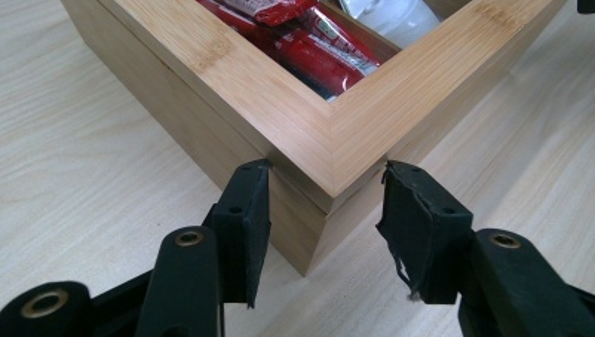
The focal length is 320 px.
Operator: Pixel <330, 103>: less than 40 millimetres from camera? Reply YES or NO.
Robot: NO
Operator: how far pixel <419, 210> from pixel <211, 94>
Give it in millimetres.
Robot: 64 millimetres
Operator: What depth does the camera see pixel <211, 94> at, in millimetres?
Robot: 93 millimetres
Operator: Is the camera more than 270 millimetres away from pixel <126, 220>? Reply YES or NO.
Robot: NO
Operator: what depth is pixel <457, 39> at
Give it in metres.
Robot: 0.110 metres
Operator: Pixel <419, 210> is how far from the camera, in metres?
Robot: 0.077 metres
